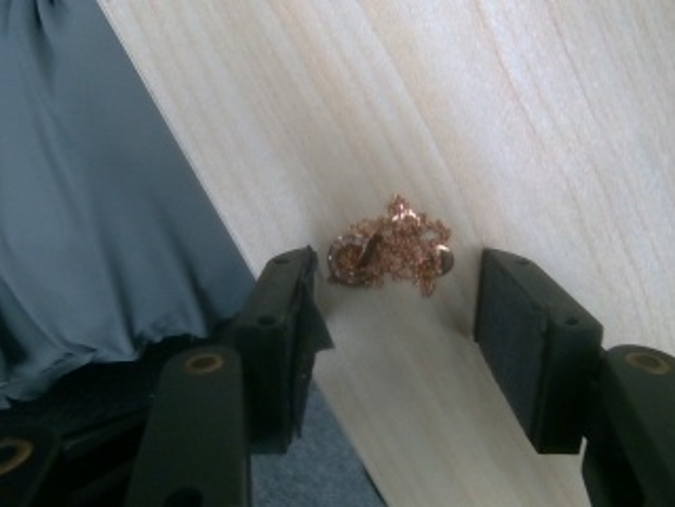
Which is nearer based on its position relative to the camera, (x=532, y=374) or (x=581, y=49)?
(x=532, y=374)

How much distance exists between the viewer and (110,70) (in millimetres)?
141

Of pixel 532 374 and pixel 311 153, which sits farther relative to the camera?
pixel 311 153

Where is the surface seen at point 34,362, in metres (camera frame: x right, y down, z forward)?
(-0.129, 0.046, 0.198)

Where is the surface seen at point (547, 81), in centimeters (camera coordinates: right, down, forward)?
(4.5, -3.7, 9.6)

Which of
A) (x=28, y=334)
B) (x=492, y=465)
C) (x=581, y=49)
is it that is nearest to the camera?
(x=581, y=49)

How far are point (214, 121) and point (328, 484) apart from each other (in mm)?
774

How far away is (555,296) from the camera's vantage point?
72 mm

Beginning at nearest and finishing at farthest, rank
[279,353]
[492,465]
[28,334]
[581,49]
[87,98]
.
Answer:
[279,353] < [581,49] < [492,465] < [87,98] < [28,334]

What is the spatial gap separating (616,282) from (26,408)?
1.131 ft

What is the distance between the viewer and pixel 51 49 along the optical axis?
145 millimetres

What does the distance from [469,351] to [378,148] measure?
0.177 feet

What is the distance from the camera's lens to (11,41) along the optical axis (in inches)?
6.03

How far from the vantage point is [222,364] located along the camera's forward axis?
2.66 inches

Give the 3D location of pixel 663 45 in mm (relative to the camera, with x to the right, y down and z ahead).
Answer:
(68, -43, 92)

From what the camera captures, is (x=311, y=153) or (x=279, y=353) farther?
(x=311, y=153)

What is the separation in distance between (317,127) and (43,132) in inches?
4.07

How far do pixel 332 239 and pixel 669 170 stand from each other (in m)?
0.08

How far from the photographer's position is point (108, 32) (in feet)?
0.46

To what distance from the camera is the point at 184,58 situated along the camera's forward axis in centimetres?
10.4

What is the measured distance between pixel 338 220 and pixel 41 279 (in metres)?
0.13

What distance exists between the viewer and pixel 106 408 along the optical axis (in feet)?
0.96

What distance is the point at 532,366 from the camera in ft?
0.23
